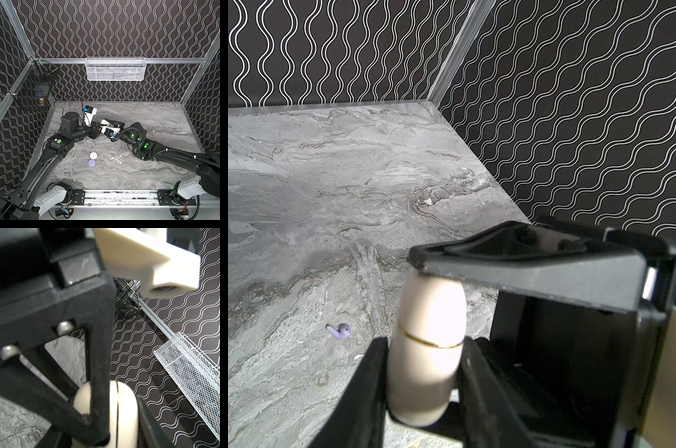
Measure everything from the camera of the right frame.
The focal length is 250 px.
Measured side to side, is the closed cream case near (431,306) larger than 6 cm?
no
Give me the range from the camera to the closed cream case near (431,306). (in cm)
7.6
